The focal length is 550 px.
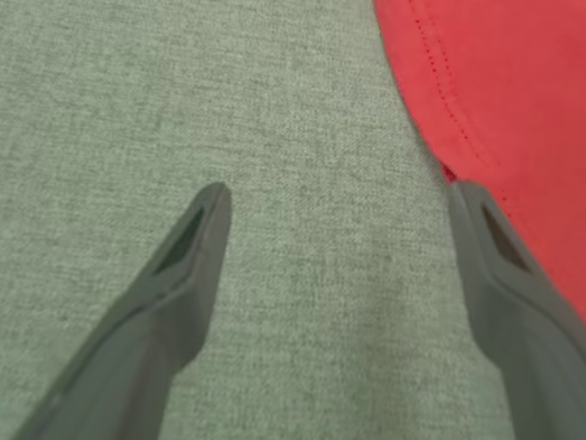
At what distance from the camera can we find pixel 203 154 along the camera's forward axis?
146mm

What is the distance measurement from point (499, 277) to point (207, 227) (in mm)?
49

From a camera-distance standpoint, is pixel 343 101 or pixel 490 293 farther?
pixel 343 101

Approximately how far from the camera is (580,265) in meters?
0.145

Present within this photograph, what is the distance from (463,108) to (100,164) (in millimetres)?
107

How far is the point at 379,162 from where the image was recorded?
0.152 m

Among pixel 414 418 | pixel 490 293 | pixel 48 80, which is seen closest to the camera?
pixel 490 293

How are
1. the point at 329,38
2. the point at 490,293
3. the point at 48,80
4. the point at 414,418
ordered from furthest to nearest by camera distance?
1. the point at 329,38
2. the point at 48,80
3. the point at 414,418
4. the point at 490,293

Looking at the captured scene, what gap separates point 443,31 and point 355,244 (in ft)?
0.291

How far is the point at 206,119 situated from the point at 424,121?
64 mm

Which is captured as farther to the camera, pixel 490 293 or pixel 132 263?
pixel 132 263

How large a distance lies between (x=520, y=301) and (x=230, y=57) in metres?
0.119

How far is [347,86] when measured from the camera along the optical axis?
0.541 feet

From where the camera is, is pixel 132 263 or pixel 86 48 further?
pixel 86 48

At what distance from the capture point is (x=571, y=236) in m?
0.149

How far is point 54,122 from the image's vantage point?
0.145m

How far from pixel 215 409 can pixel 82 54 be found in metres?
0.105

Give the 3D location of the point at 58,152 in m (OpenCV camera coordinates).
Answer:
(-0.059, -0.018, 0.141)

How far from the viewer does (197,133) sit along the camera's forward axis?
14.9cm

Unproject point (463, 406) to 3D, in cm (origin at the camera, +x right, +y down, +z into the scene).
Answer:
(4.0, 4.3, 12.6)

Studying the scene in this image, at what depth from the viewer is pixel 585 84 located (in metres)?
0.172

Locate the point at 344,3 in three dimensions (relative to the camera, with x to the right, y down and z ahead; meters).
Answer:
(0.018, -0.076, 0.186)

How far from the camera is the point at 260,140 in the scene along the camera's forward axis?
15.1 centimetres
